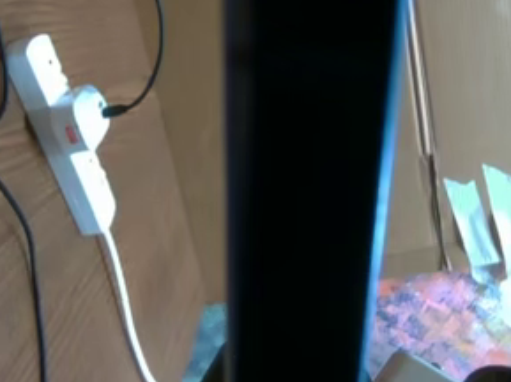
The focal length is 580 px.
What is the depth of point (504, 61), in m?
0.949
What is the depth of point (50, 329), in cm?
49.8
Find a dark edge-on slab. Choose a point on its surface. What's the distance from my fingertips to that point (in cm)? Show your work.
Where the fingertips would meet: pixel (259, 370), depth ≈ 9.5 cm
Dark edge-on slab: pixel (306, 114), depth ≈ 4.5 cm
Forward = object depth - fingertip depth = 4.5 - 9.5 = -5.0 cm
Right of the fingertips ≈ 0.4 cm
Down from the fingertips ≈ -3.8 cm
Distance = √(forward² + right² + down²) = √((-5.0)² + 0.4² + (-3.8)²) = 6.3 cm
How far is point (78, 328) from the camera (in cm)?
55.0
